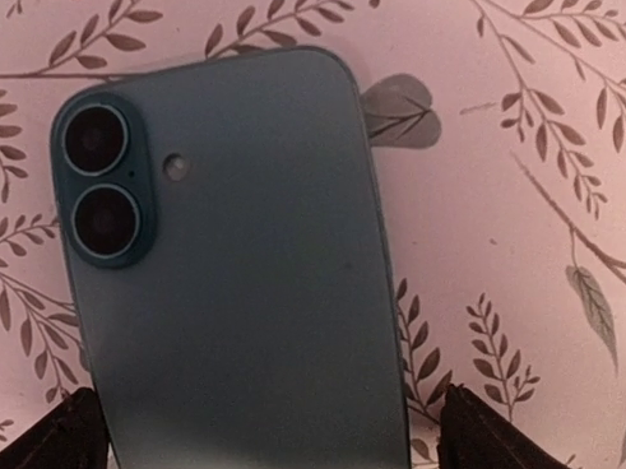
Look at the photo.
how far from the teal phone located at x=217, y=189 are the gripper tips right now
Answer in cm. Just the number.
5.5
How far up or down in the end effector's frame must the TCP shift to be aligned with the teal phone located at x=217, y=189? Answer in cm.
up by 4.9
